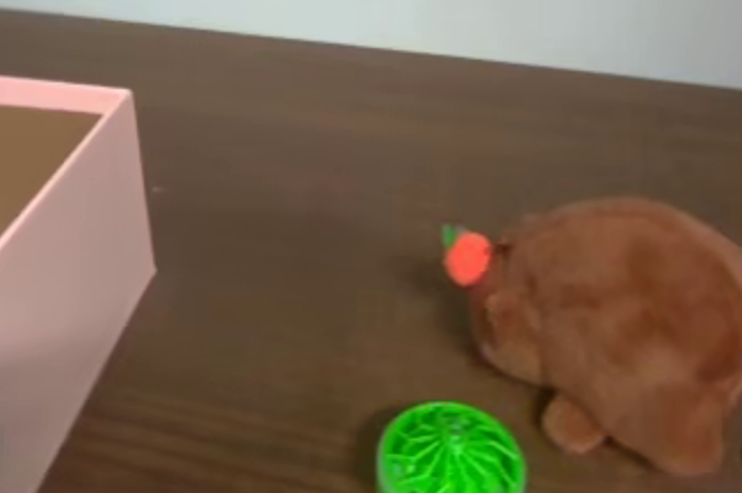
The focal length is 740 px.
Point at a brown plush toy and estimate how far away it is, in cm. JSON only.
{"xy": [617, 293], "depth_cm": 27.2}
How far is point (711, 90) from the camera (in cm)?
60.2
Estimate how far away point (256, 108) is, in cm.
53.5
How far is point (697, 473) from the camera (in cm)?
28.7
